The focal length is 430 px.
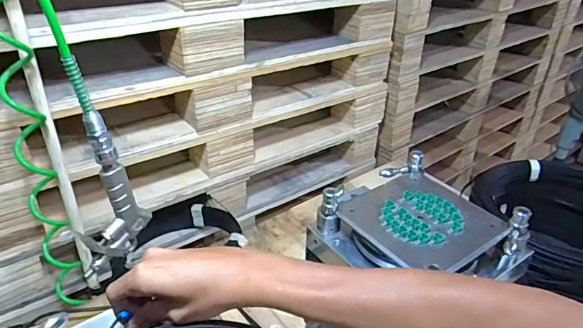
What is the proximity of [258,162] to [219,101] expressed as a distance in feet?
0.69

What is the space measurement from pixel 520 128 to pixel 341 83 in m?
1.18

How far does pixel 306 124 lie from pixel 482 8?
0.68 meters

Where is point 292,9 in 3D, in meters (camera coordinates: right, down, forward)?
(0.002, -0.329, 0.923)

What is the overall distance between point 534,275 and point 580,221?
281 mm

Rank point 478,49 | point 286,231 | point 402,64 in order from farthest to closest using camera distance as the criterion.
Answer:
point 478,49 → point 402,64 → point 286,231

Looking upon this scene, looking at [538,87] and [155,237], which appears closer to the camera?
[155,237]

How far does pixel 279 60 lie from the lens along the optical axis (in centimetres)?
96.8

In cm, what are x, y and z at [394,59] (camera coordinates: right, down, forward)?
(28.5, -29.1, 120.7)

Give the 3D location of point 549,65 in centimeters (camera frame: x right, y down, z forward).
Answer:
(106.0, -40.7, 178.3)

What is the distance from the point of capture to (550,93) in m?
1.84

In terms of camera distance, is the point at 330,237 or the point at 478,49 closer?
the point at 330,237

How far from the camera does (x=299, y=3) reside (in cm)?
92.8

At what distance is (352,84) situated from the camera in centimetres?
115.2

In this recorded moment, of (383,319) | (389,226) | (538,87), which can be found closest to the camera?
(383,319)

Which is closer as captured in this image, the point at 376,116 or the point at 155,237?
the point at 155,237

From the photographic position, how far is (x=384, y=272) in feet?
1.21

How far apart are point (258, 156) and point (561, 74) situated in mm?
1485

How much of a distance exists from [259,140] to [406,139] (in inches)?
19.01

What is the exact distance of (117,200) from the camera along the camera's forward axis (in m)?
0.49

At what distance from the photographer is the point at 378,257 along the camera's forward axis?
0.55 metres

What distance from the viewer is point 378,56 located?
3.742ft

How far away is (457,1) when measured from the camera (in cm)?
136.8
